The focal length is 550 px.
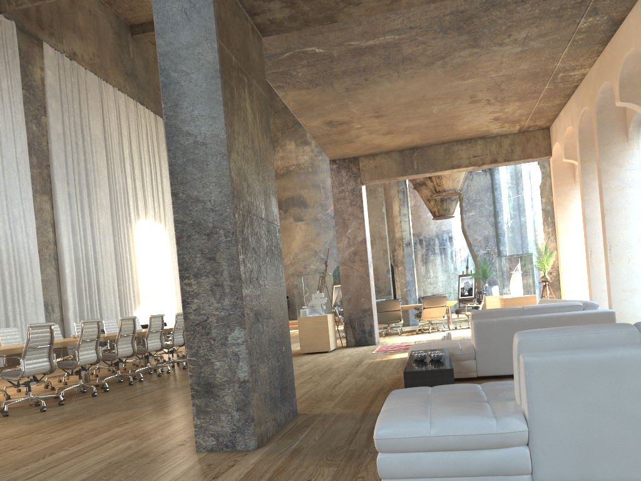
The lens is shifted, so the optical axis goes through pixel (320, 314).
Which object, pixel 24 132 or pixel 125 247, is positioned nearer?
pixel 24 132

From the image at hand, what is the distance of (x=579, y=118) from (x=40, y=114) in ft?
43.5

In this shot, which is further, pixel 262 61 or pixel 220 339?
pixel 262 61

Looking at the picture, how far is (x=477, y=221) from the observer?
16.9 m

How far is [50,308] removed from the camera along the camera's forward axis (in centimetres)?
1442

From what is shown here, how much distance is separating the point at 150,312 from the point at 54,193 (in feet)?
17.7

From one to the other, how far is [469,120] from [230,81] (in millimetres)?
6720

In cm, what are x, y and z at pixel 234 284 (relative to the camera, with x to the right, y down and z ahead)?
(-58, -21, 369)

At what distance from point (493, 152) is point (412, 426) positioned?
30.7ft

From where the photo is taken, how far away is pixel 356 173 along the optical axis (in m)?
11.2

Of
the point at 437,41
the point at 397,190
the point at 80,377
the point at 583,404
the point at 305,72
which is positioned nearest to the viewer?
the point at 583,404

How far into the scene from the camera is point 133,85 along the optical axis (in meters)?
19.6

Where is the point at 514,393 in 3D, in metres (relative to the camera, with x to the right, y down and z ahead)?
(1.02, 0.41, 2.89)

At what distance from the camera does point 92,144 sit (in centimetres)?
1662

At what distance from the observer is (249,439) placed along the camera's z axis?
3.71m

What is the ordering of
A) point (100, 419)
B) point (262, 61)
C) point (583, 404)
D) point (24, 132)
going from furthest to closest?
point (24, 132), point (100, 419), point (262, 61), point (583, 404)

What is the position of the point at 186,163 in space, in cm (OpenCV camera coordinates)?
(-91, -102, 373)

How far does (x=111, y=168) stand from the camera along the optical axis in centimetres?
1749

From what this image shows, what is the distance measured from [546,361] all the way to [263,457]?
1.87 m

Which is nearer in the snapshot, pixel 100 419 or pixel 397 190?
pixel 100 419

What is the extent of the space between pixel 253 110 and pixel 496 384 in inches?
108

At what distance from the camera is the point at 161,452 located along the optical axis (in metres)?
3.87

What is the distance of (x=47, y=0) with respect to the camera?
13.2 m
